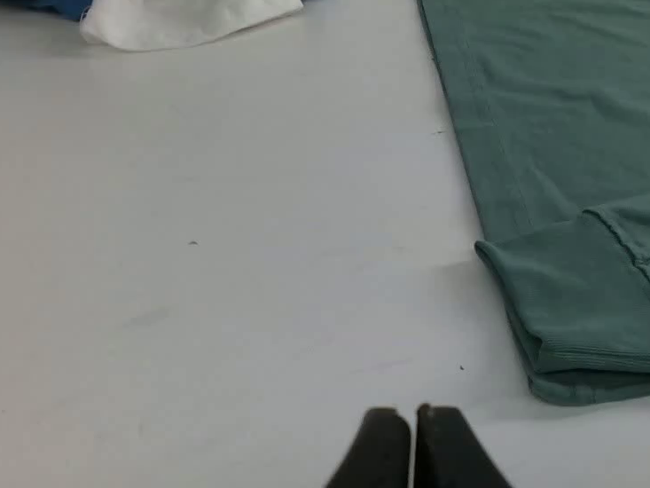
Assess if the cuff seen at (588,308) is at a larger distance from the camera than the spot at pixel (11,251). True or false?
False

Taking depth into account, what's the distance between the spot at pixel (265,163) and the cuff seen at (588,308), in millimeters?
185

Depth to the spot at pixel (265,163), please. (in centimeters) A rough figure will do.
41

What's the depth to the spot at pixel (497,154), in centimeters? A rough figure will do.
39

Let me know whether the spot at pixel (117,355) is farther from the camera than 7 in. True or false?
True

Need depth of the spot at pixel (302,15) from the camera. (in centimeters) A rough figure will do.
55

